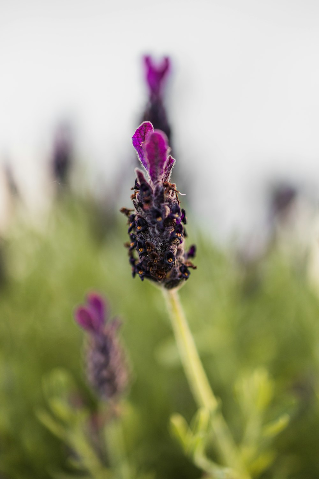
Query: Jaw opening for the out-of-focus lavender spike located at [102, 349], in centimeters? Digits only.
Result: 1.0
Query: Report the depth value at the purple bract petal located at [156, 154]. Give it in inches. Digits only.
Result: 5.3
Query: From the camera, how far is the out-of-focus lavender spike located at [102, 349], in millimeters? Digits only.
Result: 191
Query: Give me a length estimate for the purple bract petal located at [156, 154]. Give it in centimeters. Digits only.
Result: 1.1
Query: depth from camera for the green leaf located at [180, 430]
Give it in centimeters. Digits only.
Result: 16.8
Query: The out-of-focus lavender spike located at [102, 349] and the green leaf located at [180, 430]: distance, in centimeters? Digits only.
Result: 3.7
